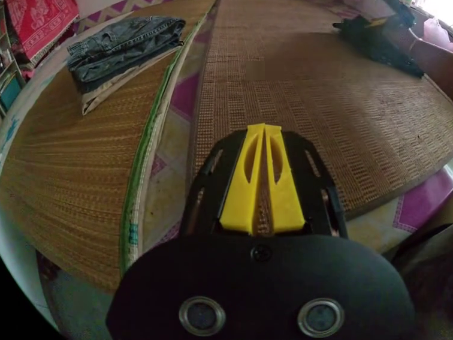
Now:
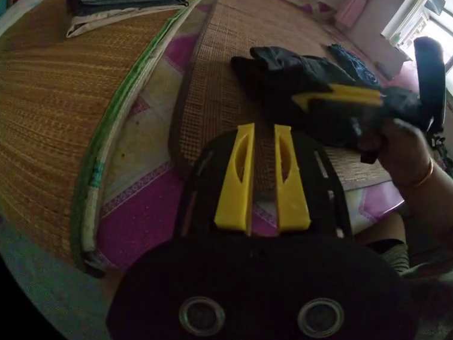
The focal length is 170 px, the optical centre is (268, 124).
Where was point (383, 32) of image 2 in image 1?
out of view
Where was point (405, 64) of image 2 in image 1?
[426, 23]
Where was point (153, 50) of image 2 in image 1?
[158, 107]
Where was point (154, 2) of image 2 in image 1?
[150, 54]
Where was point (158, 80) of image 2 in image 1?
[169, 134]
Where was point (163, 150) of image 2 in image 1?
[183, 203]
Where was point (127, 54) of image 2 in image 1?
[137, 118]
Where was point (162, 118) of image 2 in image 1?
[178, 172]
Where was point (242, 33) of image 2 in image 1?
[243, 54]
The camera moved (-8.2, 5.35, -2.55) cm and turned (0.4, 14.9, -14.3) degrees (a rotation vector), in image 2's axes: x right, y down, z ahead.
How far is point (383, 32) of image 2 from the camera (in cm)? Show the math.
Match in image 1: out of view, so can't triangulate
Estimated depth ≈ 163.0 cm
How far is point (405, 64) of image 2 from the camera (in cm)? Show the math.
Match in image 1: (426, 23)
Lens distortion: too large to triangulate
Estimated depth ≈ 107.5 cm
